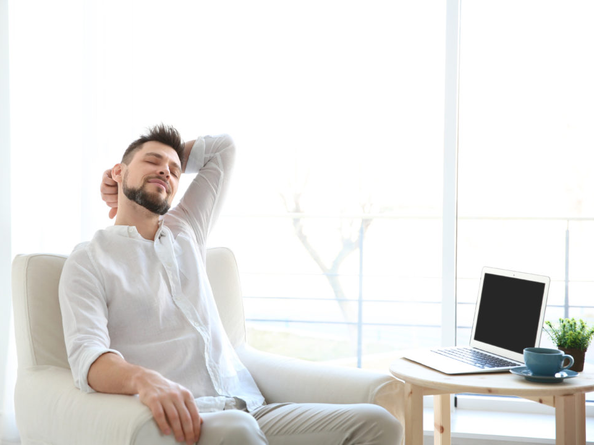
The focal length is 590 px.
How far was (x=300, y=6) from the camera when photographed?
355 cm

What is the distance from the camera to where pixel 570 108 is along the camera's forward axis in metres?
2.64

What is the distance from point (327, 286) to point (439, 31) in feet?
6.38

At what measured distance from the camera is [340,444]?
4.80 feet

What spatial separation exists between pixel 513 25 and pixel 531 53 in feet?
0.50

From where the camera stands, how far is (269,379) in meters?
1.75

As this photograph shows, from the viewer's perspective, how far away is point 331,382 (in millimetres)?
1649

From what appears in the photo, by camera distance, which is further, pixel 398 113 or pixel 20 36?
pixel 398 113

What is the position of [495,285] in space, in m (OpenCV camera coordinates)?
(0.63, 0.20, 1.86)

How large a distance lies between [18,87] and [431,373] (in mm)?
1946

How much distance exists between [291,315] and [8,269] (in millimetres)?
2186

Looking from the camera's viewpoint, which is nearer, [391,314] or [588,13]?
[588,13]

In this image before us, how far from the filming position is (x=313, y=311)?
13.8ft

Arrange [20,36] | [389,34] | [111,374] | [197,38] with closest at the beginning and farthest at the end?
[111,374]
[20,36]
[197,38]
[389,34]

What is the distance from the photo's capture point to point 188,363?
1549mm

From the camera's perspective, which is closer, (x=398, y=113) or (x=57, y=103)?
(x=57, y=103)

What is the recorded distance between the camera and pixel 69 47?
2.56 meters

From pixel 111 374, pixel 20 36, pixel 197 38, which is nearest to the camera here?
pixel 111 374

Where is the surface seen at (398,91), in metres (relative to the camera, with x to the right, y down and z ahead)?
(0.63, -0.81, 3.65)

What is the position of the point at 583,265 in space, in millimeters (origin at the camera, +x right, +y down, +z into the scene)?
(1344, 203, 2772)

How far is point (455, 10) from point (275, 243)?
215 cm

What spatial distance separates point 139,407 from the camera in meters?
1.18

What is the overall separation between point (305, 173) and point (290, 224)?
1.25 feet
